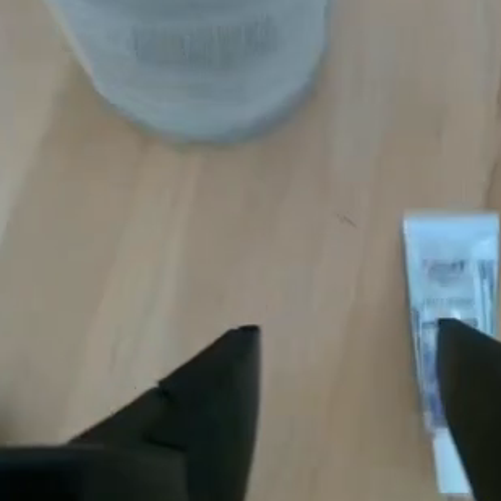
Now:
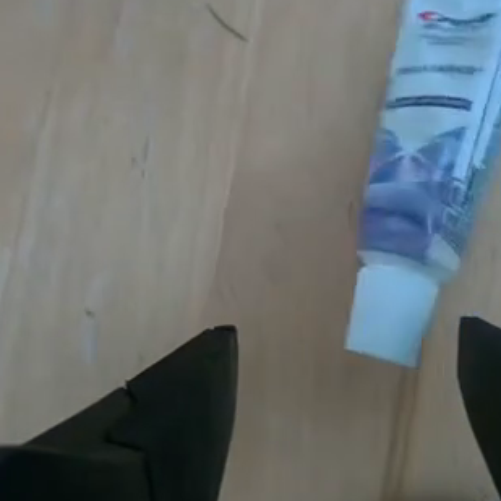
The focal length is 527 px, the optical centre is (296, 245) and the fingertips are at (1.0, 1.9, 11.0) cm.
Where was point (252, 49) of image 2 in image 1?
[361, 231]
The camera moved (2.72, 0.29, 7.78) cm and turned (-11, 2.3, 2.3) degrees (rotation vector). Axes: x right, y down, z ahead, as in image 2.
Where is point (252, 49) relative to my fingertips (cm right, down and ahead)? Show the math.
Match in image 1: (361, 231)
Lens distortion: small
With the camera's turn undone = (361, 231) rotated by (11, -2.3, -2.3) degrees = (338, 126)
Disparity in x = 338 - 252 = 86 px
Pixels from centre = 338 - 296 = 42 px
Depth = (focal length · move right - pixels from centre · move ahead) / disparity = (527 · 2.72 - 42 · 7.78) / 86 = (1433.44 - 326.76) / 86 = 1106.68 / 86 = 12.9 cm
Right of the camera = (x - centre x) · depth / focal length = (252 - 296) · 12.9 / 527 = -1.1 cm
Down from the camera = (y - centre y) · depth / focal length = (49 - 245) · 12.9 / 527 = -4.8 cm
From the fingertips = (right, down, depth) - fingertips = (-1.1, -4.8, 12.9) - (1.0, 1.9, 11.0) = (-2.1, -6.7, 1.9) cm
Between the fingers? no
